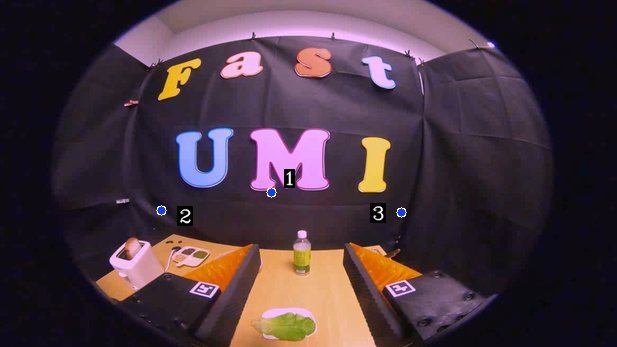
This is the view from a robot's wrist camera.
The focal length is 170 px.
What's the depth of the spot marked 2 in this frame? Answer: From the lens, the spot marked 2 is about 769mm away.
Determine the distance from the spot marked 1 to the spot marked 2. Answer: Between the spot marked 1 and the spot marked 2, the distance is 761mm.
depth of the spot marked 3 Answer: The camera is separated from the spot marked 3 by 832mm.
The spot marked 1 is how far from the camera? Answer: By my estimate, the spot marked 1 is 772mm from the camera.
